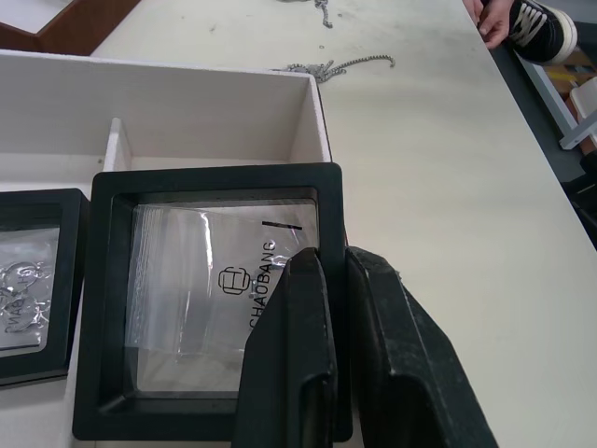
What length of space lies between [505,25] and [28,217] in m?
0.837

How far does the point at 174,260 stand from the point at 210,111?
0.076 metres

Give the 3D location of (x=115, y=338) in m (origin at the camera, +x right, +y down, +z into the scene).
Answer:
(-0.048, 0.031, 0.096)

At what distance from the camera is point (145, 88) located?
0.142m

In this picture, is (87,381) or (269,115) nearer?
(87,381)

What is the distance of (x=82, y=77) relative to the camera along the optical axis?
0.135 metres

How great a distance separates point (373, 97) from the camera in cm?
23.8

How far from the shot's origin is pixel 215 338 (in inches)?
3.91

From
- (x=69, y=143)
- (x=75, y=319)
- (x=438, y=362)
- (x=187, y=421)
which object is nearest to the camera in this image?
(x=438, y=362)

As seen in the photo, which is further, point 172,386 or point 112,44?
point 112,44

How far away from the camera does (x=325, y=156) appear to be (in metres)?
0.131

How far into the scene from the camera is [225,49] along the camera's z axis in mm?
238

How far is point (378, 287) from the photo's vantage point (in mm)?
74

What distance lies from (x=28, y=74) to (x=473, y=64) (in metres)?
0.278

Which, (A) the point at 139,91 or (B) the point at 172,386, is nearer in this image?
(B) the point at 172,386

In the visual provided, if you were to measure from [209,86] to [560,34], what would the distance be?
2.942 ft

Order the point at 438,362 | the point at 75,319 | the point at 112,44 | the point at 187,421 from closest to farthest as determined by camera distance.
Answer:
the point at 438,362 → the point at 187,421 → the point at 75,319 → the point at 112,44

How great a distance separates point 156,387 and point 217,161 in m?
0.109

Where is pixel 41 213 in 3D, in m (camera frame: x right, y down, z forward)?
(-0.098, -0.003, 0.140)

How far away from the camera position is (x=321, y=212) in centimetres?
9.7

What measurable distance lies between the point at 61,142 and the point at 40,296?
0.067 metres

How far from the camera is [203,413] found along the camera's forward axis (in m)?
0.090

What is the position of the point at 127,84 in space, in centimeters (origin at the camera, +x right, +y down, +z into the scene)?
(-6.5, -5.3, 14.0)
